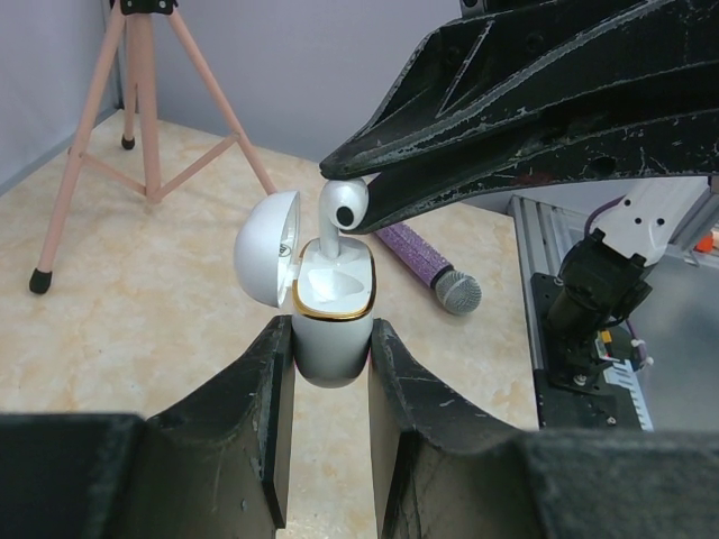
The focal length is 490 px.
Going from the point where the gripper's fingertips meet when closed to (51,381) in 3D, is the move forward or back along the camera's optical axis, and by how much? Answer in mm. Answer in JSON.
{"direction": "forward", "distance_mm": 286}

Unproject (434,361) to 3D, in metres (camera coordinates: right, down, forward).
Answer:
(0.084, 0.104, 0.561)

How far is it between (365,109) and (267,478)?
79.0 centimetres

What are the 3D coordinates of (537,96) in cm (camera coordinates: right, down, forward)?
(4.9, -4.8, 13.6)

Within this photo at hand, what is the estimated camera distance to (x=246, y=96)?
0.826m

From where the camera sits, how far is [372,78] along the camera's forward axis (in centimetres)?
77.9

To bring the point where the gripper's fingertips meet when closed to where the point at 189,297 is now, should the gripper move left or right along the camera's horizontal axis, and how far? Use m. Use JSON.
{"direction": "left", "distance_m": 0.187}

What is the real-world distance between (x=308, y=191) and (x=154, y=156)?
249 mm

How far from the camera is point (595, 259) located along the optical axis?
21.34 inches

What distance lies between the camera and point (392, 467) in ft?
0.260

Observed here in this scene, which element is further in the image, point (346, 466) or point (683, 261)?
point (683, 261)

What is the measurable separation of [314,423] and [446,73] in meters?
0.373

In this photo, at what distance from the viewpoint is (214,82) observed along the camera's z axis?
52.7 cm

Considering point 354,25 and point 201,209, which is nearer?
point 201,209

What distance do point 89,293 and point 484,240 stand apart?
55.5cm

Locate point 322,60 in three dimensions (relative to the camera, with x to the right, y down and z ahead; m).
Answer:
(-0.060, -0.334, 0.769)

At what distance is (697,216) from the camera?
0.842 m

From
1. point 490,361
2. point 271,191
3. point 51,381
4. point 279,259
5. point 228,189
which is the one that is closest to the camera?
point 279,259

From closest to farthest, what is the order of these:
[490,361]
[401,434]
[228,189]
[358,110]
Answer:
[401,434], [490,361], [228,189], [358,110]

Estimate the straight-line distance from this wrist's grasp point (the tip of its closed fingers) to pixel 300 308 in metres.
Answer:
0.029

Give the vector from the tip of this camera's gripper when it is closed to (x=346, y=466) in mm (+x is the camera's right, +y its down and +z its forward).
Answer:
(-3, 161, 295)

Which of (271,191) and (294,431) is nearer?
(294,431)

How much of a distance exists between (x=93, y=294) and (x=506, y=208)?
68.2 cm

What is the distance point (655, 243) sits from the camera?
1.657 feet

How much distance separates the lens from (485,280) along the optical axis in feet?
2.265

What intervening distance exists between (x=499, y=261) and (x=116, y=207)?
21.53 inches

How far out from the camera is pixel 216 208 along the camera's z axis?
0.679 meters
